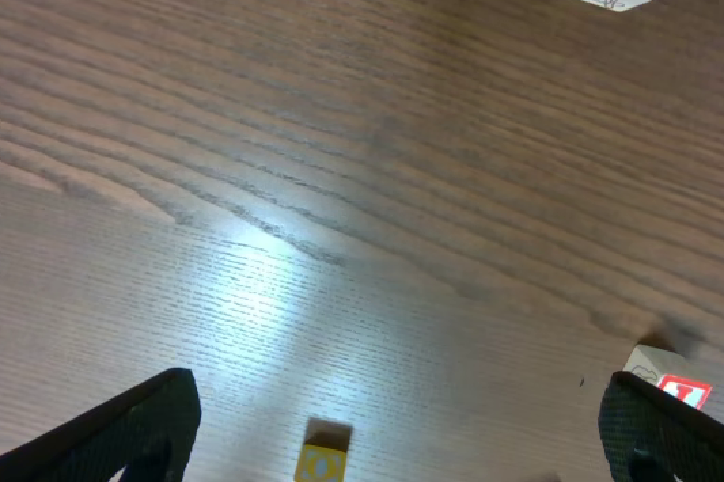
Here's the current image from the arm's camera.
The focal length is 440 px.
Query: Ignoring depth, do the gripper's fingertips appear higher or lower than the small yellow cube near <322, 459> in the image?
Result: higher
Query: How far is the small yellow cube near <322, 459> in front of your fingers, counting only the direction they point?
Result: approx. 11.9 cm
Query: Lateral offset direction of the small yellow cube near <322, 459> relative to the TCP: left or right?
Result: left
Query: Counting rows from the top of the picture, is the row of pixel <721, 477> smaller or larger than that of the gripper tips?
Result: larger
